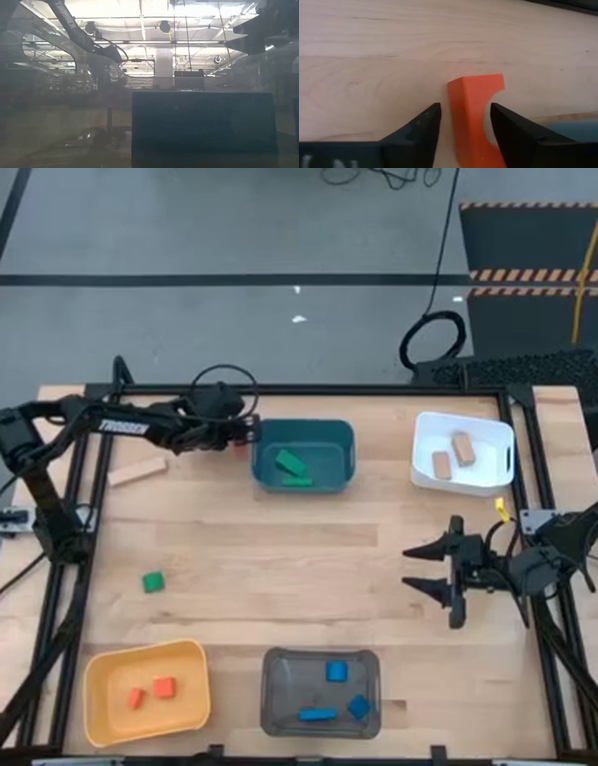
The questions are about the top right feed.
how far left or right do the fingers have to go to be in line with the red-orange block @ [474, 116] Just about 0.5 centimeters to the right.
